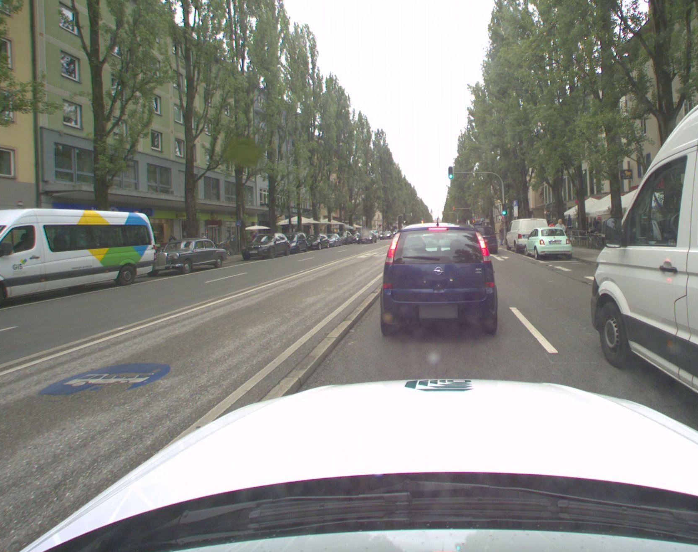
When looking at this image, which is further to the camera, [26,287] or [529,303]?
[26,287]

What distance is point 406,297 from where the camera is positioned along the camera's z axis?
18.0 ft

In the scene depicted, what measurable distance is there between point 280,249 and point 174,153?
600 inches

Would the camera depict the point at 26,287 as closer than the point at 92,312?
No

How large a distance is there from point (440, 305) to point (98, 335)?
502 cm

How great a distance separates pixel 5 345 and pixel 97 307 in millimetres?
3846

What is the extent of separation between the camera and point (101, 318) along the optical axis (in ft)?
30.9

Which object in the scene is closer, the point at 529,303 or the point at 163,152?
the point at 529,303

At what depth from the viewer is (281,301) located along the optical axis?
8.64 metres

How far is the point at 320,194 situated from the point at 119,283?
4086 cm

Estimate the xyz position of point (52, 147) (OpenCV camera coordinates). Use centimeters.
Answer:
(-1653, -749, 2677)

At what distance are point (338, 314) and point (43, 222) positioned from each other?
34.0 ft

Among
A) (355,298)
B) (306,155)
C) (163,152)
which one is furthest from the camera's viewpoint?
(306,155)

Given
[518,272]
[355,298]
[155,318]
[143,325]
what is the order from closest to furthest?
1. [143,325]
2. [155,318]
3. [355,298]
4. [518,272]

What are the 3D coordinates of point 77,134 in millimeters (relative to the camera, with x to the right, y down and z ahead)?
(-16318, -8891, 28371)

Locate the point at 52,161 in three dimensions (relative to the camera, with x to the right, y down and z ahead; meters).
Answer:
(-16.50, -6.71, 26.82)

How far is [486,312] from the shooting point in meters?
5.34

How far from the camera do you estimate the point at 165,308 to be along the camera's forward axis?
32.0 feet

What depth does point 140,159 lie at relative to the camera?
109ft

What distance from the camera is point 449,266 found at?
531cm

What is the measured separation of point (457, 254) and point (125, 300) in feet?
31.9

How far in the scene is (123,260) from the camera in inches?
625

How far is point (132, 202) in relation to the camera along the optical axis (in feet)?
106
